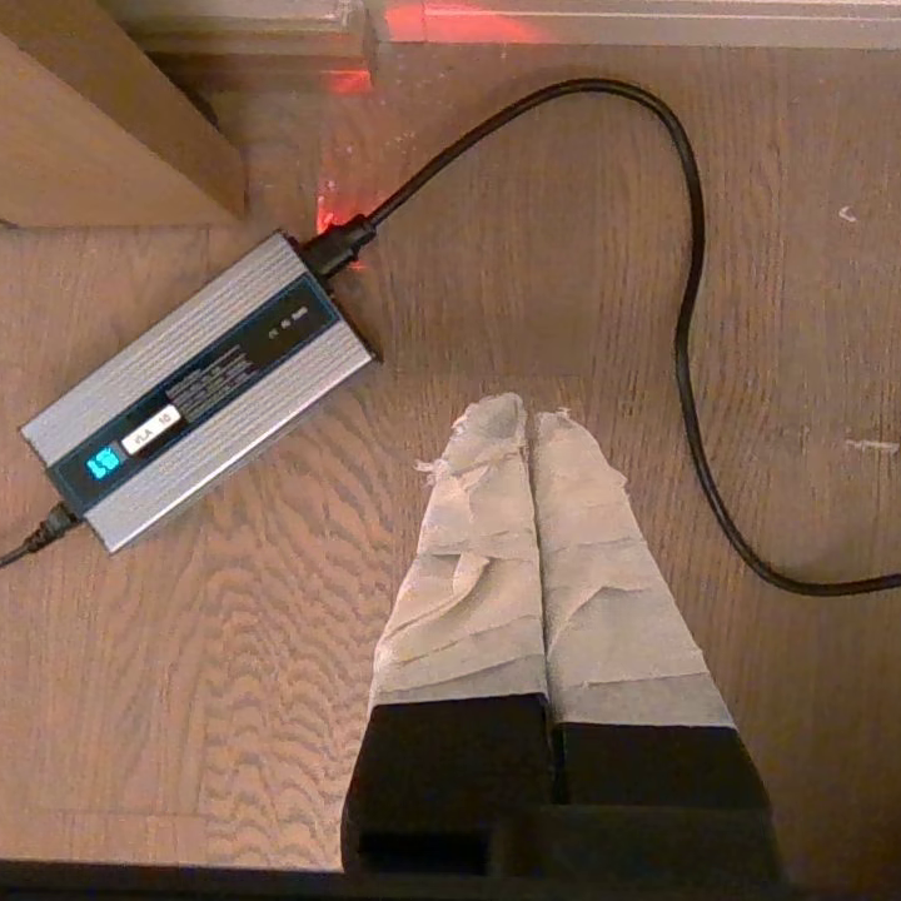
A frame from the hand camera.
Question: how far away is the grey power box from the camera in this shot
Reply in plain English.
Answer: The camera is 50.8 centimetres from the grey power box.

Question: Let's figure out how wide the grey power box is. Reply in plain English.
Answer: It's about 10.2 centimetres across.

Question: Before I go further, how long is the grey power box? Reply in plain English.
Answer: Estimated 21.2 centimetres.

